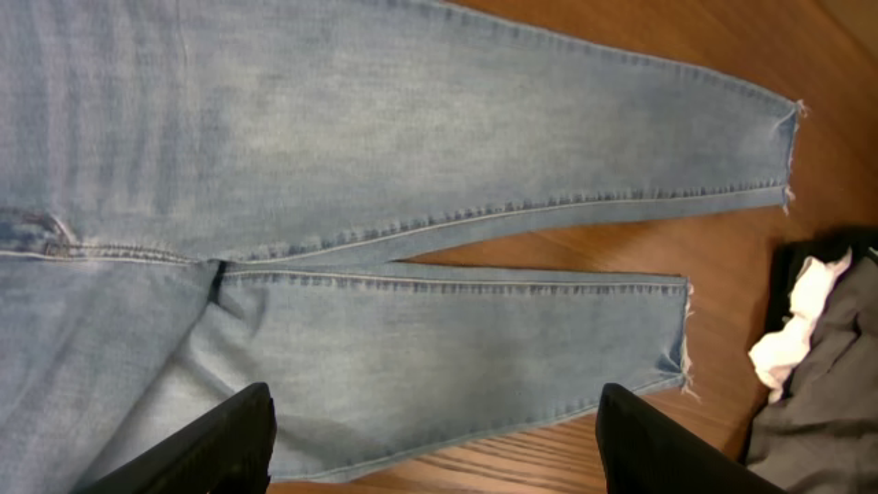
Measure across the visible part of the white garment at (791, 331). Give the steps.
Actual size ≈ 17.4 cm
Opposite edges: (761, 381), (833, 262)
Apparent size = √((833 - 761)² + (381 - 262)²) = 139 px
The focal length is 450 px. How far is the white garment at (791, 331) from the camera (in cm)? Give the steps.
Distance = focal length · actual size / apparent size = 450 · 17.4 / 139 = 56.3 cm
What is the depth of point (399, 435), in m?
0.400
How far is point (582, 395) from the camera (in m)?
0.467
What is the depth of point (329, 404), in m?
0.373
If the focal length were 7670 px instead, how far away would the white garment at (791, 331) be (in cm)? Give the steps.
Distance = focal length · actual size / apparent size = 7670 · 17.4 / 139 = 960.1 cm
